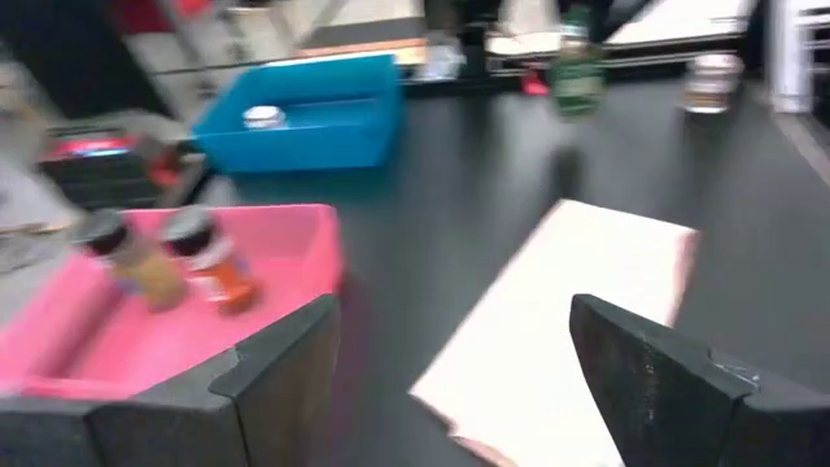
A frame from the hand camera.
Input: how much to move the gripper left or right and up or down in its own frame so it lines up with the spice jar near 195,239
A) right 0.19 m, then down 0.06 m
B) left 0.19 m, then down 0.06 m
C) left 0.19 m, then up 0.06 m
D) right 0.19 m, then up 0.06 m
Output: B
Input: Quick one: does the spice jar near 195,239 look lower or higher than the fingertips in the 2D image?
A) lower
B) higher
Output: B
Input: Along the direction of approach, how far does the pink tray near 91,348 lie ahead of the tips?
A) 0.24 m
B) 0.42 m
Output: A
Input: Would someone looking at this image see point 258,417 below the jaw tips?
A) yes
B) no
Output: A
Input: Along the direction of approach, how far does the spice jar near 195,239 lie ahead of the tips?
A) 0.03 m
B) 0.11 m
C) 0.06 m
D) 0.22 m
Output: D
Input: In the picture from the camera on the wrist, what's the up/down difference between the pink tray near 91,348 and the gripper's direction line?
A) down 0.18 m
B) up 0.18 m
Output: A
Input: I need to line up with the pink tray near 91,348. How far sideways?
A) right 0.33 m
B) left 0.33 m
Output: B
